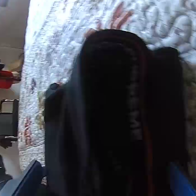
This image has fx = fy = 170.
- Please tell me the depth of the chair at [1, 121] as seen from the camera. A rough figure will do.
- roughly 7 feet
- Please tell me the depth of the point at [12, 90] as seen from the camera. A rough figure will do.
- roughly 9 feet
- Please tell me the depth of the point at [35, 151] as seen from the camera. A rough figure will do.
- roughly 2 feet
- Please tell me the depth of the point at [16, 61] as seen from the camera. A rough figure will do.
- roughly 9 feet
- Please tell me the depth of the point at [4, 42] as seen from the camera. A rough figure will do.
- roughly 9 feet
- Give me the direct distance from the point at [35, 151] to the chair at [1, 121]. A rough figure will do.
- roughly 7 feet
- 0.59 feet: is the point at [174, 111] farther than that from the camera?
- no
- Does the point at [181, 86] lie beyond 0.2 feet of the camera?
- yes
